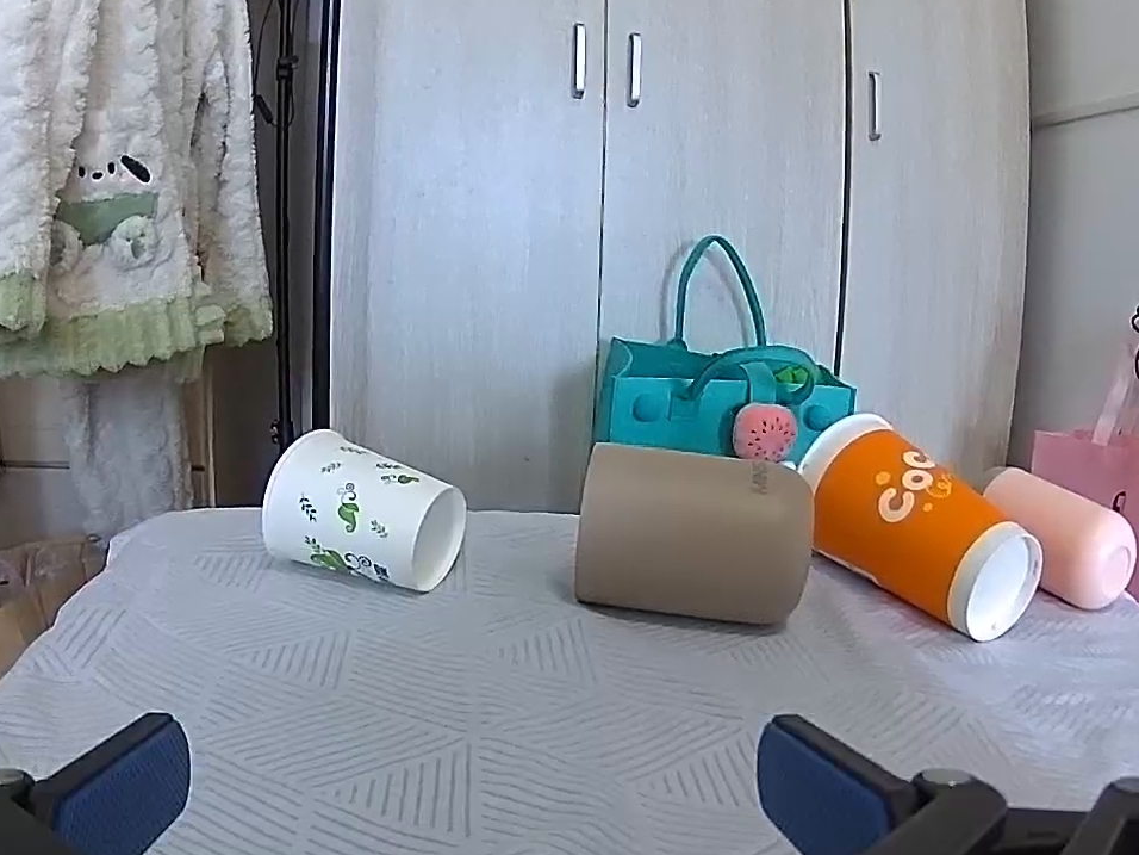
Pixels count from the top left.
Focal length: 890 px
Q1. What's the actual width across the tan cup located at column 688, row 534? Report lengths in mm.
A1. 72mm

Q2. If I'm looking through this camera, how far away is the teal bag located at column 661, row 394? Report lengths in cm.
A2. 94.2cm

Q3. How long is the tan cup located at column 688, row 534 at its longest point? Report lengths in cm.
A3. 10.4cm

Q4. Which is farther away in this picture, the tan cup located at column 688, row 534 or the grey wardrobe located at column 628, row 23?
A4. the grey wardrobe

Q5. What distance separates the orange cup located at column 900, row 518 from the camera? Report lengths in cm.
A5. 41.3cm

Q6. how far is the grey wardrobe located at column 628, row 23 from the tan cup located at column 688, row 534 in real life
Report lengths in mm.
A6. 905mm

